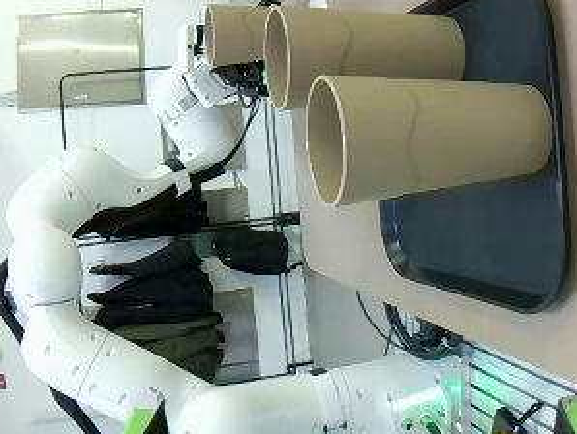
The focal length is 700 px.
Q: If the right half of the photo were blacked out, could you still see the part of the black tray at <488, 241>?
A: no
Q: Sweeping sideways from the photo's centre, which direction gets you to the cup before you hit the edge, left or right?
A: right
